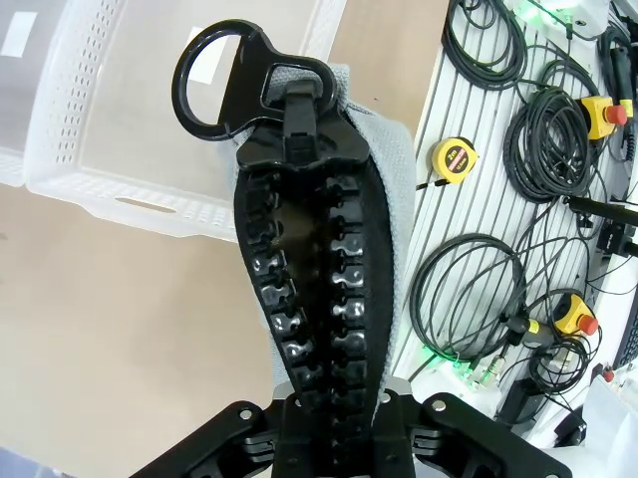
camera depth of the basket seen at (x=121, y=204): 9in
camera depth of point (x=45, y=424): 14in
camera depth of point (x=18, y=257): 11in
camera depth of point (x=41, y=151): 9in
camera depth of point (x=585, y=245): 25in
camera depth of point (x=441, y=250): 21in
